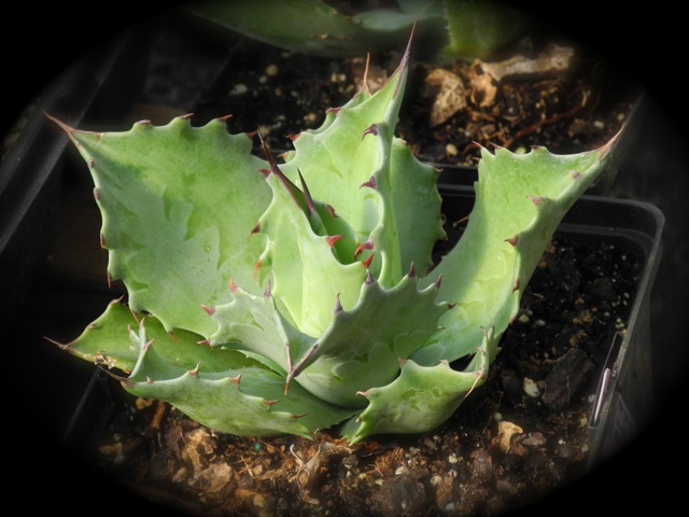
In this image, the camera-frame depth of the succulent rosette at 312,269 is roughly twenty-six centimetres.
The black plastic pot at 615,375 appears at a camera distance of twenty-nine centimetres.
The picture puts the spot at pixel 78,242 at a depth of thirty-five centimetres.
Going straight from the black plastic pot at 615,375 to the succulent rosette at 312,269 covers seven centimetres.
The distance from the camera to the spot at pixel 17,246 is thirty-three centimetres.
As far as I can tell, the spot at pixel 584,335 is thirty-one centimetres from the camera.
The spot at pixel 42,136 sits thirty-four centimetres from the camera.
